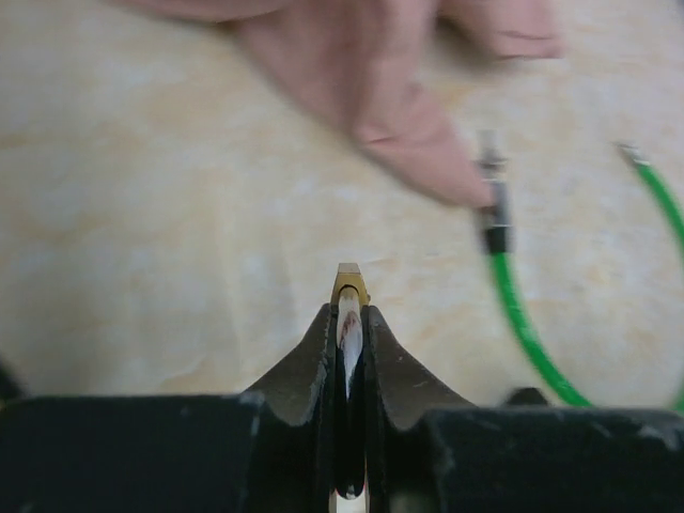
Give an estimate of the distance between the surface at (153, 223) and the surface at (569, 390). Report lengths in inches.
about 13 in
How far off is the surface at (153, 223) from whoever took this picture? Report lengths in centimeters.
about 27 cm
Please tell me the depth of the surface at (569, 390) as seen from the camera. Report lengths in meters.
about 0.35 m
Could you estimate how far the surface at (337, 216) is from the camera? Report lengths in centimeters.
about 32 cm
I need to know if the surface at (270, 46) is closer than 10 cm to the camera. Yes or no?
no
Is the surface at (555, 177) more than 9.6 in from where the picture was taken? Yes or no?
yes
